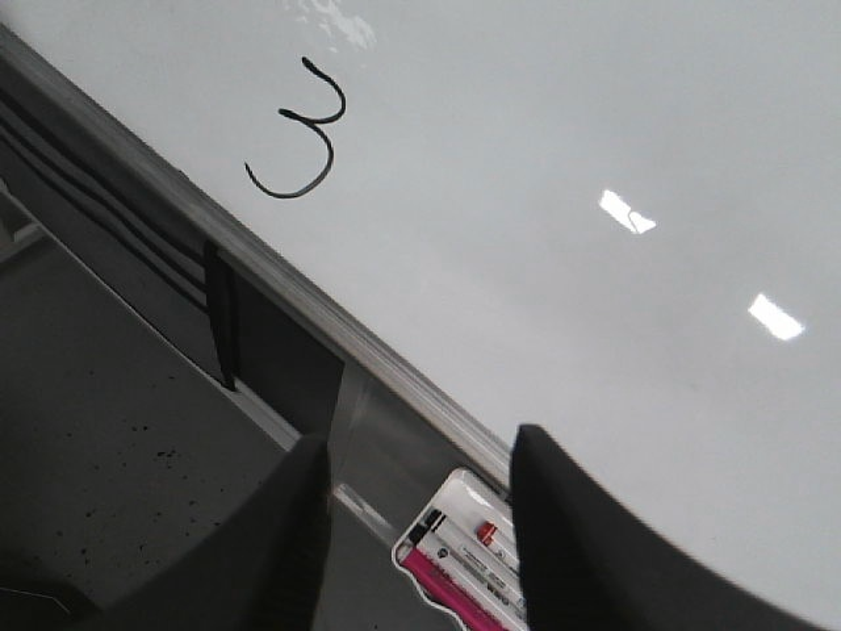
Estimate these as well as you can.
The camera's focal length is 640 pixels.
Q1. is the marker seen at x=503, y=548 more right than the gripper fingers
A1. yep

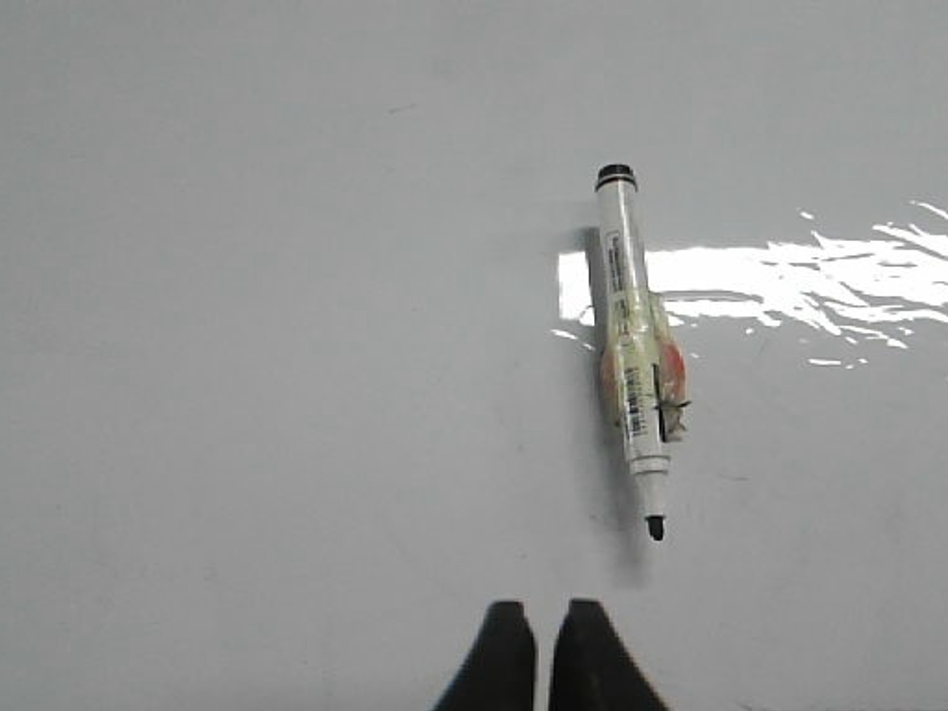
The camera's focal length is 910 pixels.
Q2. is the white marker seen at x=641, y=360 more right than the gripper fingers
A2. yep

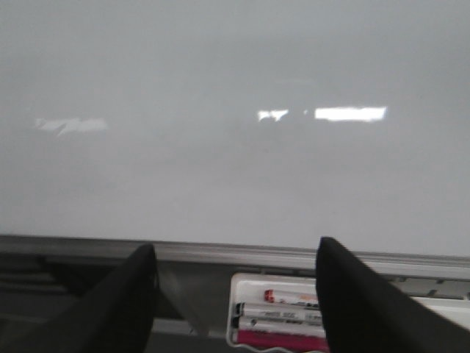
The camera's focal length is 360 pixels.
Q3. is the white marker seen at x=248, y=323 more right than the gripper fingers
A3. yep

